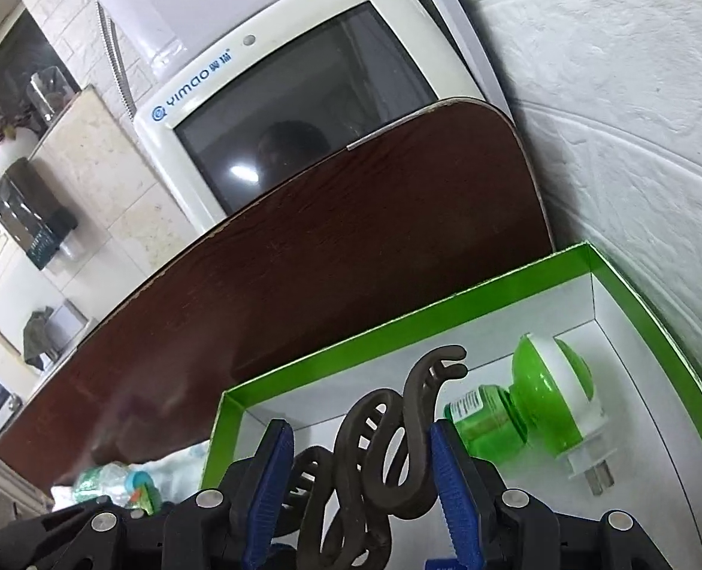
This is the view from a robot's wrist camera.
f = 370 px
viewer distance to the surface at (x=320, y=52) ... 20.1 centimeters.
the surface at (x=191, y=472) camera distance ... 30.7 centimeters.
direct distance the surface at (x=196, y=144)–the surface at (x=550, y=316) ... 25.8 centimeters.
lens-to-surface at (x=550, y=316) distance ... 20.9 centimeters.
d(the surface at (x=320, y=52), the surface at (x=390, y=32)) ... 4.6 centimeters.
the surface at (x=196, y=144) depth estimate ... 22.4 centimeters.
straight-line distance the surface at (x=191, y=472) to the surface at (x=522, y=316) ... 32.6 centimeters.
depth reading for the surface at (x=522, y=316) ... 21.0 centimeters.
